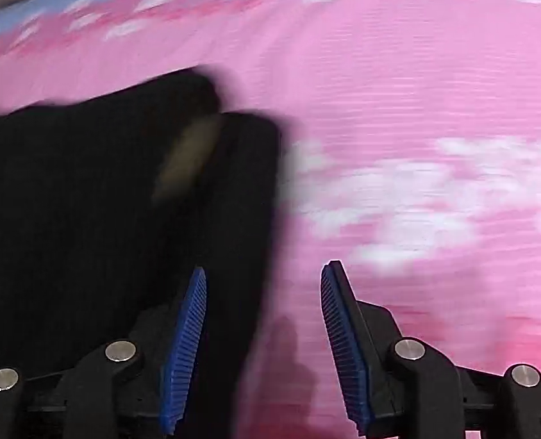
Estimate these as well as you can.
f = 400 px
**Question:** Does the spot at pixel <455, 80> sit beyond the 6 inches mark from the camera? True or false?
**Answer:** true

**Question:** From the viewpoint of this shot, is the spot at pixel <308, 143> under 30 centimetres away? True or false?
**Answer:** true

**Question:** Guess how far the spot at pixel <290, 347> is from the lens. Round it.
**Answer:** approx. 15 centimetres

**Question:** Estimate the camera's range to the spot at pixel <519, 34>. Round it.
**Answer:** approx. 23 centimetres

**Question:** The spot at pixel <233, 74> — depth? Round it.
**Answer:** approx. 26 centimetres

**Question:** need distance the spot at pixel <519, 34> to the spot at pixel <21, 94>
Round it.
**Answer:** approx. 44 centimetres

